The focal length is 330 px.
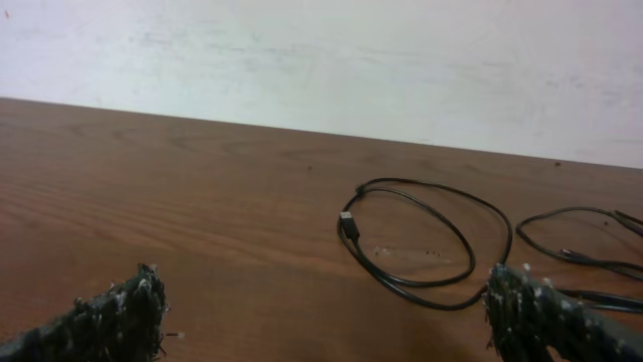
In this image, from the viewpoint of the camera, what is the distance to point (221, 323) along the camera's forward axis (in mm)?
268

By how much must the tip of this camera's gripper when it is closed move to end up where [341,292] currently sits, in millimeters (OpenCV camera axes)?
(21, 70, 208)

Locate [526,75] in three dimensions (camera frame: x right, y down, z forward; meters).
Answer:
(0.338, -0.168, 0.525)

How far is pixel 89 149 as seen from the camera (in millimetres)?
511

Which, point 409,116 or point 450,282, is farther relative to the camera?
point 409,116

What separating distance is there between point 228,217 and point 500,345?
1.115 ft

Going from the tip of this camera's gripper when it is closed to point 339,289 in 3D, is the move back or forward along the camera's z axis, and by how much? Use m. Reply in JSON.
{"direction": "forward", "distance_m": 0.211}

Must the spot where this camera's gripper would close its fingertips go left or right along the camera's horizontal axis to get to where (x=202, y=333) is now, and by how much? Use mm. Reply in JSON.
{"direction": "left", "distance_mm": 93}

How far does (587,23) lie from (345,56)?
362mm

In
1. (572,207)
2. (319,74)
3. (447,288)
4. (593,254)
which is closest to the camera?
(447,288)

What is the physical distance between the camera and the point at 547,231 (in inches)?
15.70

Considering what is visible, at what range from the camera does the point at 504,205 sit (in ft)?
1.456

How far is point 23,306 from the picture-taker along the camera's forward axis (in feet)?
0.886

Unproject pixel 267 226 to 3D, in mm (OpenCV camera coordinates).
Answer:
(-59, 54, 376)

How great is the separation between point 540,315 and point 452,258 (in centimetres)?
29.9

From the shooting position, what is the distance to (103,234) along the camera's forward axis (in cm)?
34.9

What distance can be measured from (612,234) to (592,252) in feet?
0.208

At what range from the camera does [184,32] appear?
570 mm

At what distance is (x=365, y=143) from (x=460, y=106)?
0.576 ft

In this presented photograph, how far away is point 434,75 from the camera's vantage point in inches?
21.46

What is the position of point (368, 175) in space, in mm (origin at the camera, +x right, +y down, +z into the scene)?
(75, -6, 492)

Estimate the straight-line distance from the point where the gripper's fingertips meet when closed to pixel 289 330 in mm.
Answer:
195

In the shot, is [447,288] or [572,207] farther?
[572,207]

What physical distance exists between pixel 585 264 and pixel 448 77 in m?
0.334

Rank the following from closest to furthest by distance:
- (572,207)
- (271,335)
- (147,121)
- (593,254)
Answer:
(271,335) < (593,254) < (572,207) < (147,121)

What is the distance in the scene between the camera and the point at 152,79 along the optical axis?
0.623m

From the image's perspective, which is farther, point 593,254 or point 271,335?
point 593,254
